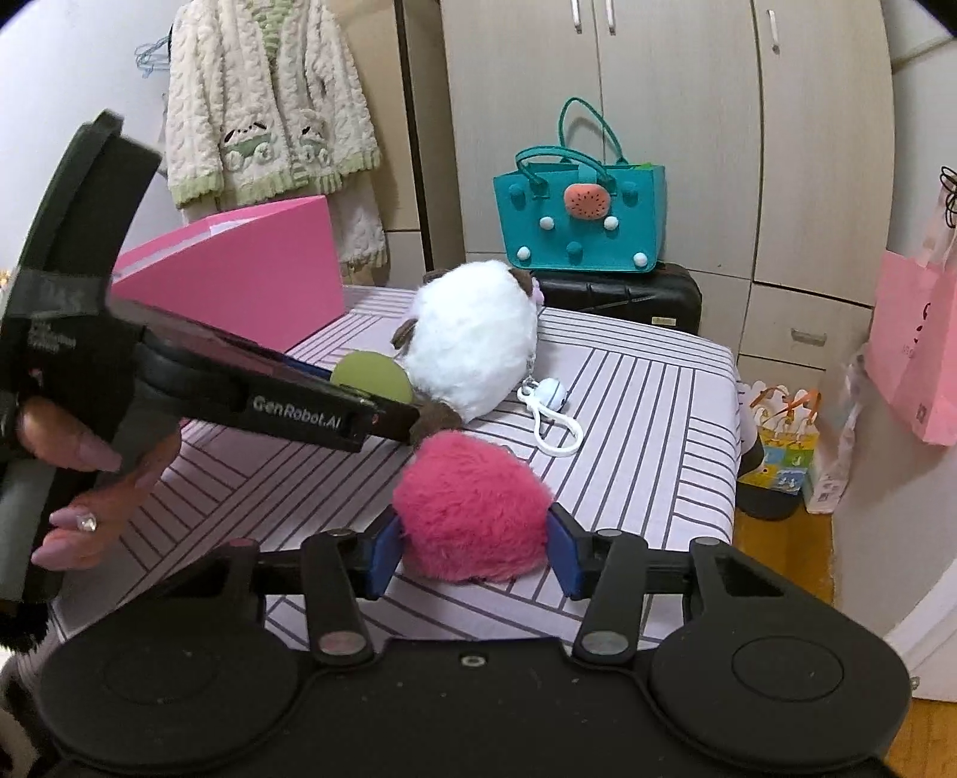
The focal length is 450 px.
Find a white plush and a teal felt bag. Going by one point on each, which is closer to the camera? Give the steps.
White plush: pixel (470, 352), depth ≈ 21.0 cm
Teal felt bag: pixel (576, 212), depth ≈ 70.7 cm
Depths: 21.0 < 70.7
Closer to the camera: white plush
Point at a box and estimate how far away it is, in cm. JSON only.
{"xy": [257, 274], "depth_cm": 28.5}
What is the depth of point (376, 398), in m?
0.194
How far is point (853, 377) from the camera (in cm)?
72.1
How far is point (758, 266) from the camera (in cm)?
79.4
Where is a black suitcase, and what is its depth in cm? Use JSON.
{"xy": [666, 295], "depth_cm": 73.1}
